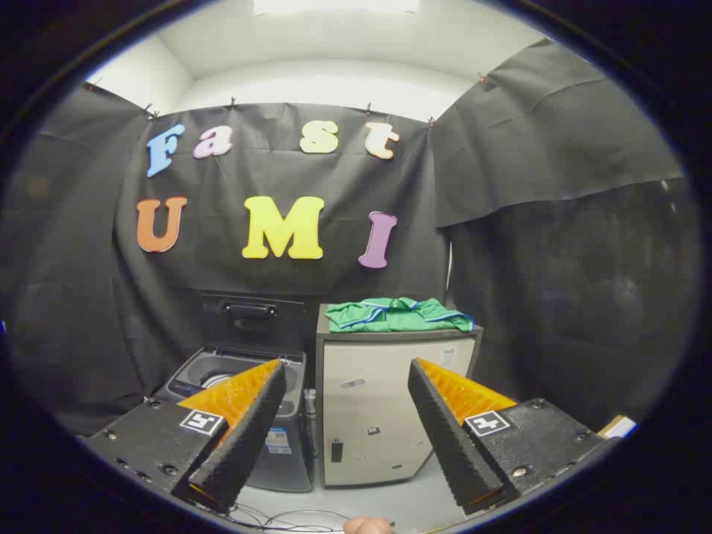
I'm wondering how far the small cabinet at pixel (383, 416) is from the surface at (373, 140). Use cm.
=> 127.1
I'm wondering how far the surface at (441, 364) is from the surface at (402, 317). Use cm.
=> 16.2
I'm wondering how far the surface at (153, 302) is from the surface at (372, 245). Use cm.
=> 121.2
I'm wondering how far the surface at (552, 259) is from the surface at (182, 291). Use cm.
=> 152.7
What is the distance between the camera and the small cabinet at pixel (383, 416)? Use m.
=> 0.455
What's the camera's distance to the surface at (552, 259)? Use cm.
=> 55.1
